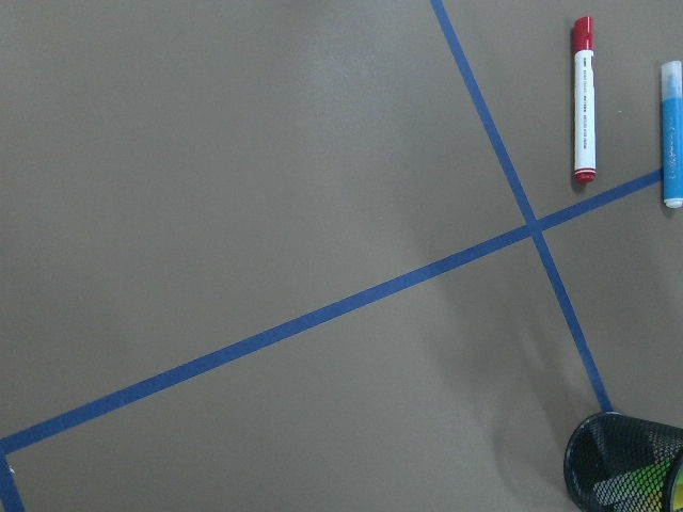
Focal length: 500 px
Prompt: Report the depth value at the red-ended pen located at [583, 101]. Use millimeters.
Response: 410 mm

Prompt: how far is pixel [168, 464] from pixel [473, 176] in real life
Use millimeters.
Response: 300 mm

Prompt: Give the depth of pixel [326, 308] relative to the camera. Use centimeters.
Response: 35.0 cm

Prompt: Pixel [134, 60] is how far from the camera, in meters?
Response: 0.341 m

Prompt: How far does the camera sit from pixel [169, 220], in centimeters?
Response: 33.3 cm

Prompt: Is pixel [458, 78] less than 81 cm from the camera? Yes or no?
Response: yes

